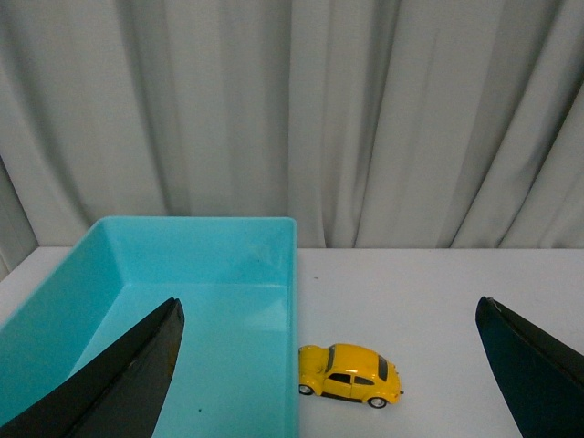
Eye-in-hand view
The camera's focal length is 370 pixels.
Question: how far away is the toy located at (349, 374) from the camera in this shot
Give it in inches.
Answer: 13.4 in

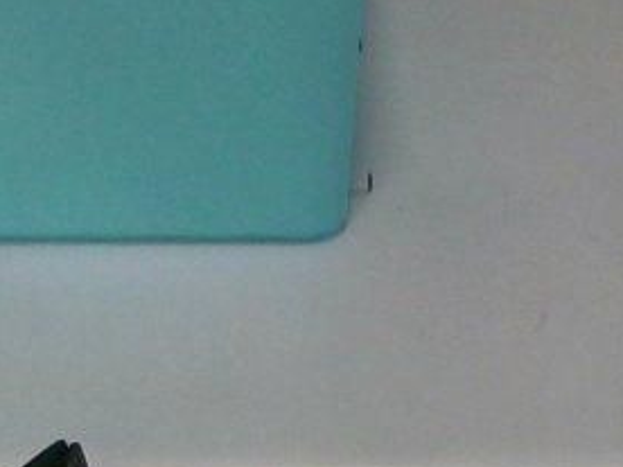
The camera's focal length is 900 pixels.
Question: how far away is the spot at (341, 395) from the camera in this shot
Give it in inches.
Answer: 10.0 in

